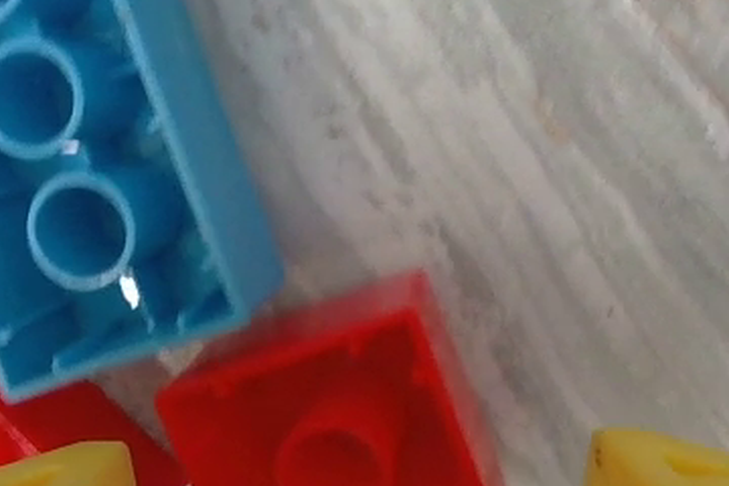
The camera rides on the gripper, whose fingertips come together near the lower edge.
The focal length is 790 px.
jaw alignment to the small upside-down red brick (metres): left by 0.003 and up by 0.004
